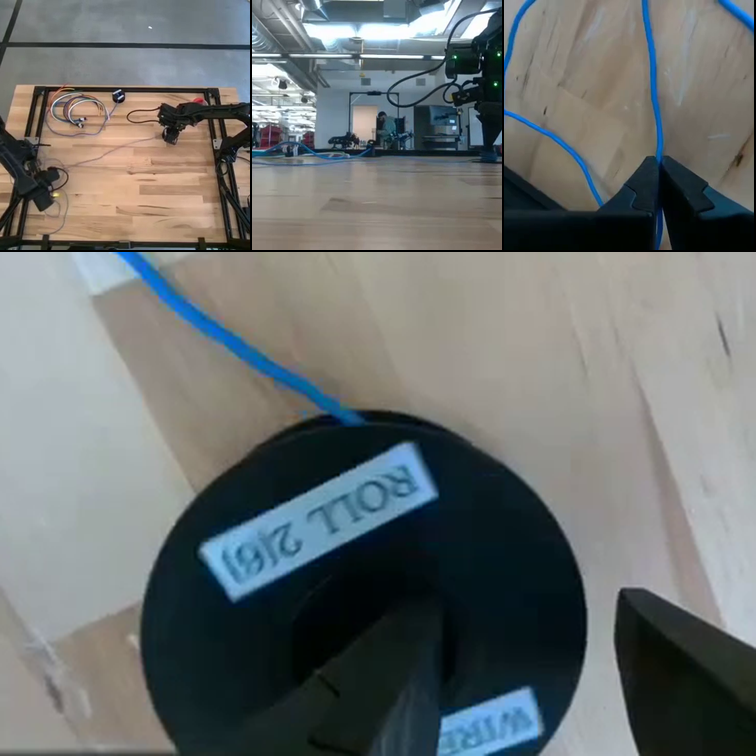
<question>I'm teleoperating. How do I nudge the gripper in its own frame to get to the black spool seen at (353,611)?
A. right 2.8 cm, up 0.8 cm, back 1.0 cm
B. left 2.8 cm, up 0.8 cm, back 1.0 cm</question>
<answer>B. left 2.8 cm, up 0.8 cm, back 1.0 cm</answer>
